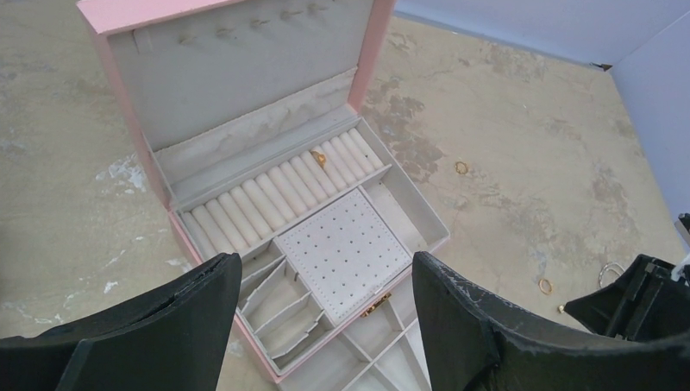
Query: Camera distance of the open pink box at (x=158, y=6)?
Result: It's about 0.196 m away.
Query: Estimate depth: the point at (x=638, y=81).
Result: It's 0.784 m away.
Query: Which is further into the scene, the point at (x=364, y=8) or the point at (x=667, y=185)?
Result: The point at (x=667, y=185), it's more distant.
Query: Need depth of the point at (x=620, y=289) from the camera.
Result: 0.393 m from the camera.
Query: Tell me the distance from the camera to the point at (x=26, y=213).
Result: About 0.346 m from the camera.
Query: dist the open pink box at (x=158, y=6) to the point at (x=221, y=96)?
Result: 0.092 m or so.
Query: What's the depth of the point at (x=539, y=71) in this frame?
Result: Close to 0.722 m.
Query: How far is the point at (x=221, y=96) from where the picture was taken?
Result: Roughly 0.285 m.
